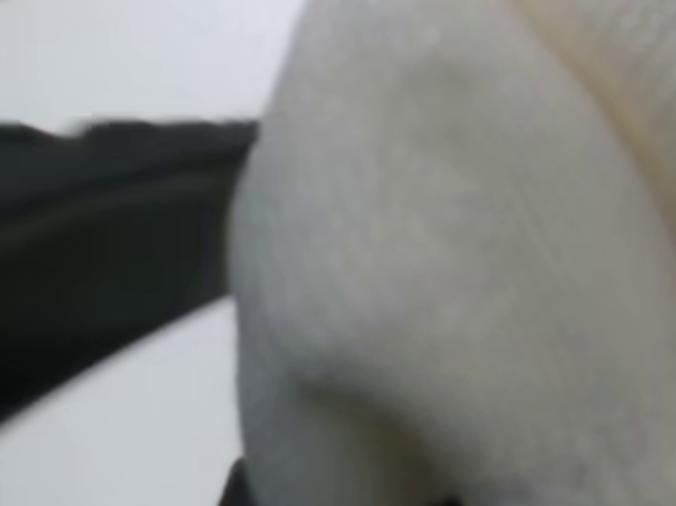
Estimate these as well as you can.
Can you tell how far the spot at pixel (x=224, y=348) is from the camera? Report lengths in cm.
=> approximately 28.7 cm
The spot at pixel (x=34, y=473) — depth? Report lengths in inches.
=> approximately 17.1 in
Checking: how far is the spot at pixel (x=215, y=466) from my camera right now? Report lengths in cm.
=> approximately 30.2 cm
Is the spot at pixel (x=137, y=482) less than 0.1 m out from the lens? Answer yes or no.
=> no
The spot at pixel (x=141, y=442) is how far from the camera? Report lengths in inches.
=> approximately 13.5 in
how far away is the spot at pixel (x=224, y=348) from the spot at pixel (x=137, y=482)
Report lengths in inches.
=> approximately 3.1 in
